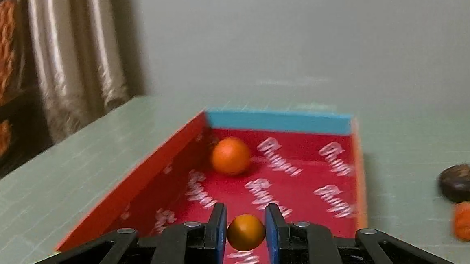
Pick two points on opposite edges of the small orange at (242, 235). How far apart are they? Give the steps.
True size ≈ 1.7 cm
Opposite edges: (232, 246), (259, 219)
Size in pixels = √((259 − 232)² + (246 − 219)²) = 38 px
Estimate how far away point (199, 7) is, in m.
0.572
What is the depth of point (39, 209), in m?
0.271
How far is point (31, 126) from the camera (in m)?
0.639
